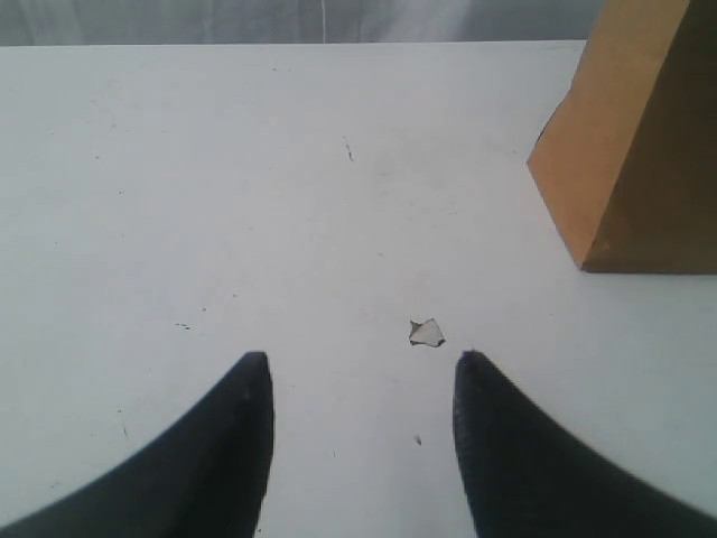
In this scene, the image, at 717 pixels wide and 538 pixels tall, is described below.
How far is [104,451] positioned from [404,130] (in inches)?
15.32

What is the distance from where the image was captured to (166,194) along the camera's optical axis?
44.6cm

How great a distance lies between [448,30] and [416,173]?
1.157 ft

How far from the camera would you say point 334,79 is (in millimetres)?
631

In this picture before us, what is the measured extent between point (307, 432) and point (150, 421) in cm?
8.0

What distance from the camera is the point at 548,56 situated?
70.0cm

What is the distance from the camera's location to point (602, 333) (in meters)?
0.35

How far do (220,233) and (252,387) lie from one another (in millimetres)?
320

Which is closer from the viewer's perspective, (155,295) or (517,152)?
(155,295)

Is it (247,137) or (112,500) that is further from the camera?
(247,137)

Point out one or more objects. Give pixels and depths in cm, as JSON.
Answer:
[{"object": "tiny paper fragment", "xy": [426, 332], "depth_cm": 34.0}]

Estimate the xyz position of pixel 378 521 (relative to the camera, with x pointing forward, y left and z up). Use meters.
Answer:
(0.249, -0.010, -0.124)

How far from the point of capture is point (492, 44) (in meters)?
0.72

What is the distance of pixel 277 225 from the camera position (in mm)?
421

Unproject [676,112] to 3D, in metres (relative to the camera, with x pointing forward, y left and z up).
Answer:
(0.336, -0.193, 0.079)

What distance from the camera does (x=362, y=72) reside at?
2.123 ft

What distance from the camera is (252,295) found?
360 mm

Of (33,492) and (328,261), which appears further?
(328,261)
